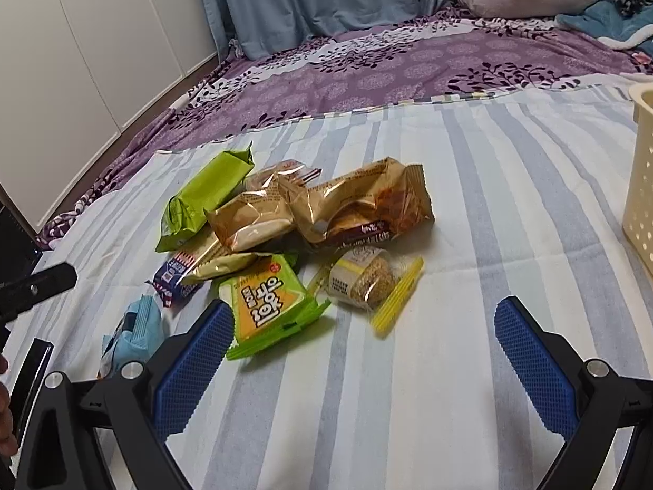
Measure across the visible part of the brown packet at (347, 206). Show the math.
Physical span ≈ 8.9 cm
Edges: (294, 217), (426, 192)
Span in pixels = √((426 - 294)² + (217 - 192)²) = 134 px
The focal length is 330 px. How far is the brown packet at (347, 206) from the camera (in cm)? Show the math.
Depth = focal length · physical span / span in pixels = 330 · 8.9 / 134 = 21.9 cm
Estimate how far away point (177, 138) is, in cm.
82.3
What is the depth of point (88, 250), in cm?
39.3
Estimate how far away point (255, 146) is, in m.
0.619
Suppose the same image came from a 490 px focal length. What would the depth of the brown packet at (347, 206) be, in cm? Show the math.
Depth = focal length · physical span / span in pixels = 490 · 8.9 / 134 = 32.5 cm
